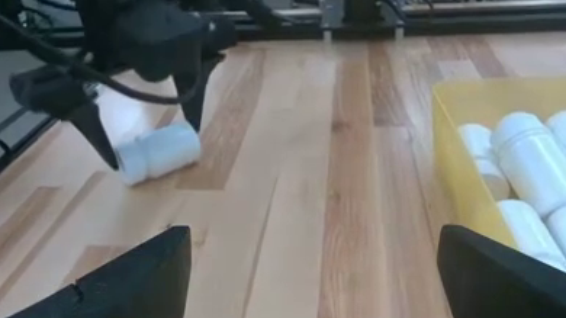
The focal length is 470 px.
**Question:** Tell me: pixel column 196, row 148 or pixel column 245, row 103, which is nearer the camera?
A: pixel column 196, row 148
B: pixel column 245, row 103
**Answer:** A: pixel column 196, row 148

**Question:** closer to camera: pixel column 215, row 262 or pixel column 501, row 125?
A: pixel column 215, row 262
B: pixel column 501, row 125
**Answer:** A: pixel column 215, row 262

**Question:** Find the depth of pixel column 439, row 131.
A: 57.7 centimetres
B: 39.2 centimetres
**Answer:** B: 39.2 centimetres

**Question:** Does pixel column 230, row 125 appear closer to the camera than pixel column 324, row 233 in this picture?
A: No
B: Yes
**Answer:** A: No

